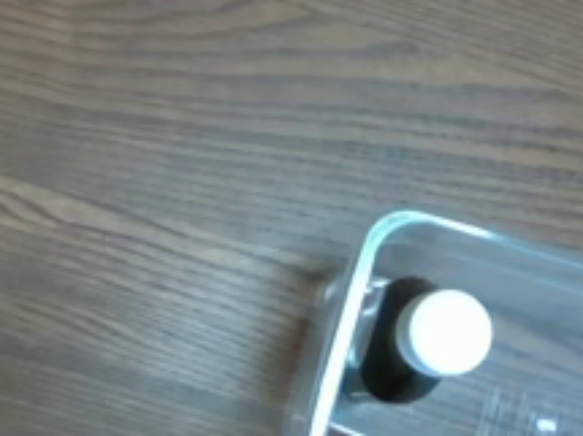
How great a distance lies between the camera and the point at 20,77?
0.41m

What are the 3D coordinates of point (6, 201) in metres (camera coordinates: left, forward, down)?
(0.133, 0.400, -0.008)

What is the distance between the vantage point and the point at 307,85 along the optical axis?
0.44 m

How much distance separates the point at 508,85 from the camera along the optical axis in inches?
18.11

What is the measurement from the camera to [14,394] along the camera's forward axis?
0.39 metres

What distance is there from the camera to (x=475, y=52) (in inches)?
18.09

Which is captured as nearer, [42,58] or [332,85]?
[42,58]

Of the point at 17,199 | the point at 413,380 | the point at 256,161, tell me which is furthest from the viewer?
the point at 256,161

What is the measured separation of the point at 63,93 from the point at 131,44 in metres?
0.04

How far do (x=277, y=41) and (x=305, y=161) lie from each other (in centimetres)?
6.1

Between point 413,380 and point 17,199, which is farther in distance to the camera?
point 17,199

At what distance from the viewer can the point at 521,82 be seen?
0.46m

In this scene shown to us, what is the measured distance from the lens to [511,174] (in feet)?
1.49

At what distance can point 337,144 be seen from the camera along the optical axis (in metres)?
0.44

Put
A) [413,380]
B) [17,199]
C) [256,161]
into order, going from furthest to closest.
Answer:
[256,161] → [17,199] → [413,380]

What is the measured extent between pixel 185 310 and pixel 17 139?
0.11 metres

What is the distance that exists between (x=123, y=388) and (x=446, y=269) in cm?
16.4

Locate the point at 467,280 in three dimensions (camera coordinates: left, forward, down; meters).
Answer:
(-0.084, 0.439, 0.031)

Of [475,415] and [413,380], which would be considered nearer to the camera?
[413,380]

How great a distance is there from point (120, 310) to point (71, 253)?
1.38 inches

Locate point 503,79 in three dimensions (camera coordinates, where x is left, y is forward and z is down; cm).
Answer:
(-10.4, 46.0, -6.8)

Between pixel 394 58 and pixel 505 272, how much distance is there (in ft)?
0.39

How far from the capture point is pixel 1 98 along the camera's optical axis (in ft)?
1.34
